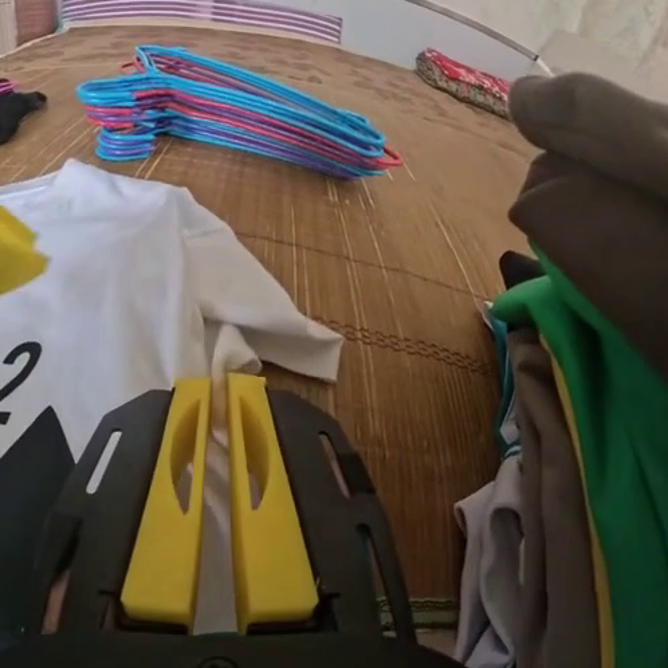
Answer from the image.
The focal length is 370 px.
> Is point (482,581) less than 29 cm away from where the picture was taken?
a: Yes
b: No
a
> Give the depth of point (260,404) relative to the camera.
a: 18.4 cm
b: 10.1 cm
b
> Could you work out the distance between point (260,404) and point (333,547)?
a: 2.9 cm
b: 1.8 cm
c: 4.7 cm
c
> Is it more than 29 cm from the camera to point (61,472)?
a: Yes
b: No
b
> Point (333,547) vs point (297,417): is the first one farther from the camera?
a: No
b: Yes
a
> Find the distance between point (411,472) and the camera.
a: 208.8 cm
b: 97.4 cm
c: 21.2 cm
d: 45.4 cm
c
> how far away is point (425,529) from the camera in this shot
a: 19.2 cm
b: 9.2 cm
a
